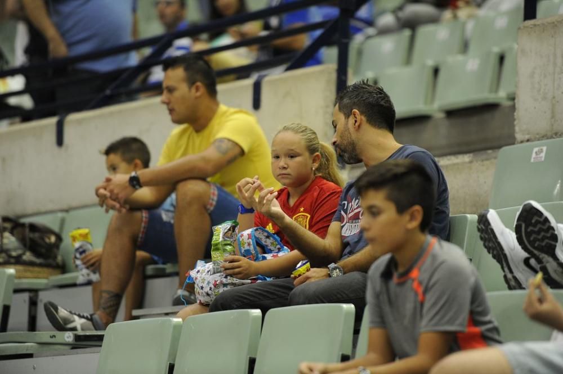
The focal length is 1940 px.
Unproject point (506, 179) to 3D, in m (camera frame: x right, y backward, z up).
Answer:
(0.91, -7.83, 0.03)

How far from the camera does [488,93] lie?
1095cm

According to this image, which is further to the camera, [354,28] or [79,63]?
[354,28]

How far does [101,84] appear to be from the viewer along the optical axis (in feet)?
42.6

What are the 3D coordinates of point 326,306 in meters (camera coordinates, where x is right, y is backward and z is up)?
(0.12, -5.30, -0.33)

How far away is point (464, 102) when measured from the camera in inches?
428

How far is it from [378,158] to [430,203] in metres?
1.90

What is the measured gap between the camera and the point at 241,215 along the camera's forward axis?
7.45 m

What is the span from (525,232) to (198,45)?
8.95 m

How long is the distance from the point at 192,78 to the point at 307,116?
122 cm

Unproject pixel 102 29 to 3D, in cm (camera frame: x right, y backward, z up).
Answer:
(-122, -1320, 107)

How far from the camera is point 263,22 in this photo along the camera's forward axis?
1340cm

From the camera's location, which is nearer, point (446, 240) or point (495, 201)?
point (446, 240)

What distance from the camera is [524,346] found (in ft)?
13.7

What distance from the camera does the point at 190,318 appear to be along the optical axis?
6.11 meters

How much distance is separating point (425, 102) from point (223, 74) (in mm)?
1355

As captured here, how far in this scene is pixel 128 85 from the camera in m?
12.4

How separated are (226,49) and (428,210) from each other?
697 cm

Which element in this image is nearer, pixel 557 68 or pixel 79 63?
pixel 557 68

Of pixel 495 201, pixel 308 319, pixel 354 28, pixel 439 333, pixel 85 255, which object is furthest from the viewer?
pixel 354 28

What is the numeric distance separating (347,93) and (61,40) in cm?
641

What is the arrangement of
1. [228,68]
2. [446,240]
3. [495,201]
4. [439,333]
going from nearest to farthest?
[439,333], [446,240], [495,201], [228,68]

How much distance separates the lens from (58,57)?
1272cm
